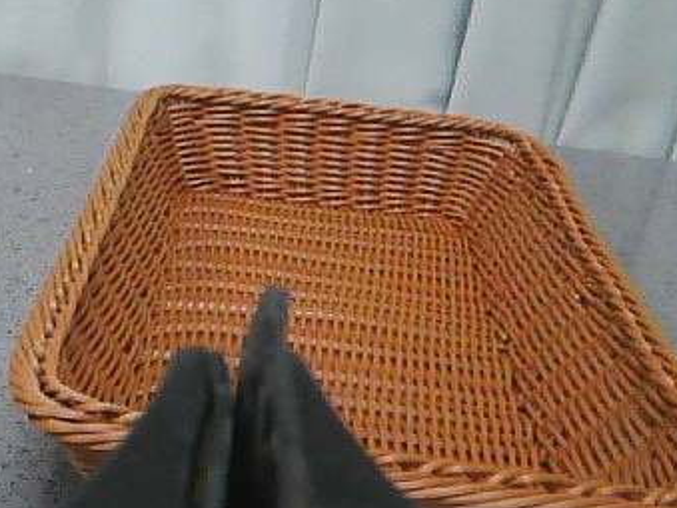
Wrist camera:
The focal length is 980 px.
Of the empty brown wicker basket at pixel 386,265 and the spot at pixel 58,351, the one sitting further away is the empty brown wicker basket at pixel 386,265.
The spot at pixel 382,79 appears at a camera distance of 0.77 metres.
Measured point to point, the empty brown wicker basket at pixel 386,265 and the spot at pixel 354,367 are 0.11 metres apart.
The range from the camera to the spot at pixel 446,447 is 0.41 metres.
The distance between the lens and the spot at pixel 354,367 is 0.45 metres.
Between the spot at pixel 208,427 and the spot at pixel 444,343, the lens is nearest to the spot at pixel 208,427.
